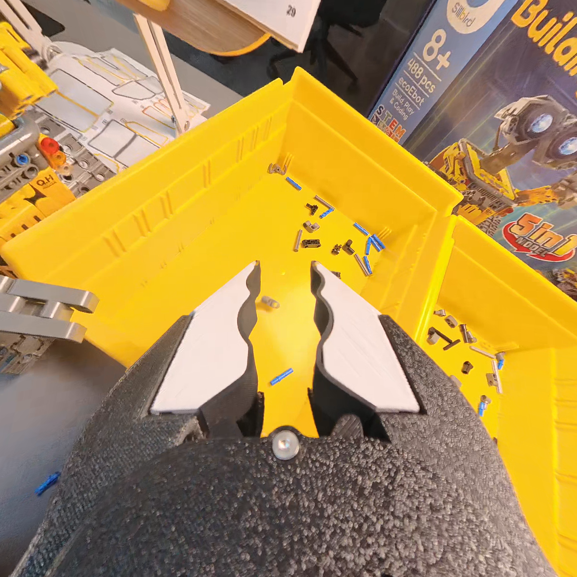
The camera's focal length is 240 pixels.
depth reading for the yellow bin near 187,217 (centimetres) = 22
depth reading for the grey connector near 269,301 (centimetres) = 24
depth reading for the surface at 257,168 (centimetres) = 28
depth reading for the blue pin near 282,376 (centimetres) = 22
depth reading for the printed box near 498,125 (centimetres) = 23
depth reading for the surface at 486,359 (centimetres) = 31
